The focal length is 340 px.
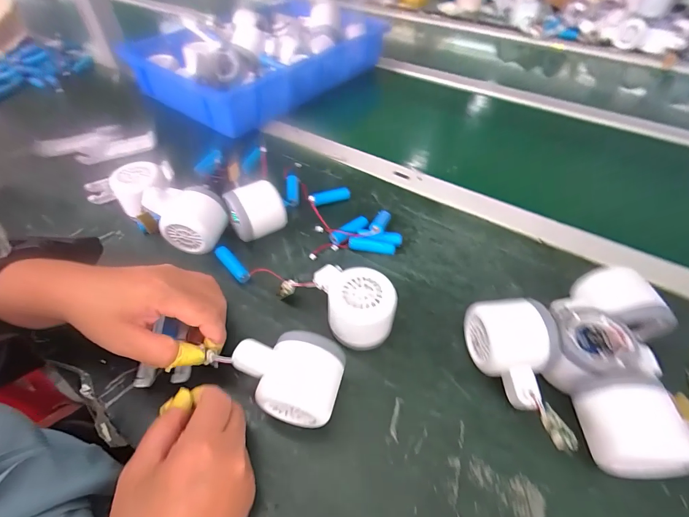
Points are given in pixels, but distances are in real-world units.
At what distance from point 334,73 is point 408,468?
0.645 metres

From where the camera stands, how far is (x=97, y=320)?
0.244 m

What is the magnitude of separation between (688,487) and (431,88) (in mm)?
684

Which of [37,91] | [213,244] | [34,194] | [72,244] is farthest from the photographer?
[37,91]

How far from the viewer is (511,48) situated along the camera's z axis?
0.916 m

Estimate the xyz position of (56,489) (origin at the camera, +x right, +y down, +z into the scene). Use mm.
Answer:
(-191, 153, 219)

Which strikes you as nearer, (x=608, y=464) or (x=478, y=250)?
(x=608, y=464)

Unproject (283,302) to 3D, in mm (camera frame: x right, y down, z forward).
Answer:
(-63, 45, 349)

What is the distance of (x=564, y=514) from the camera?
0.237 m

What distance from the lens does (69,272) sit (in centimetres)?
26.5

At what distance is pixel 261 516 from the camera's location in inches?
9.12

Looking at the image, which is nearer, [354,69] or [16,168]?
[16,168]

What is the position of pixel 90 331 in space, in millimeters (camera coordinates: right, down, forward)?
(-187, 54, 249)

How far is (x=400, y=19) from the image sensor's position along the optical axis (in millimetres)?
955

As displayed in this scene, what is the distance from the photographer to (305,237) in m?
0.410

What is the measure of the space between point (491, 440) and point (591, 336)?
11.6cm

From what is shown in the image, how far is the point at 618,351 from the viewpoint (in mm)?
267

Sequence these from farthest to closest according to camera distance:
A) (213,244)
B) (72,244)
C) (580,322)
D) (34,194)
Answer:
(34,194)
(213,244)
(72,244)
(580,322)

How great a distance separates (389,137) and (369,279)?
592mm

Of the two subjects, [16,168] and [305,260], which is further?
[16,168]

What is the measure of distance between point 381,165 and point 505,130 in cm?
35.1

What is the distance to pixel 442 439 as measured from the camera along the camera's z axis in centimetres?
26.8

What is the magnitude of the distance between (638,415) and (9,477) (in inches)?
15.83
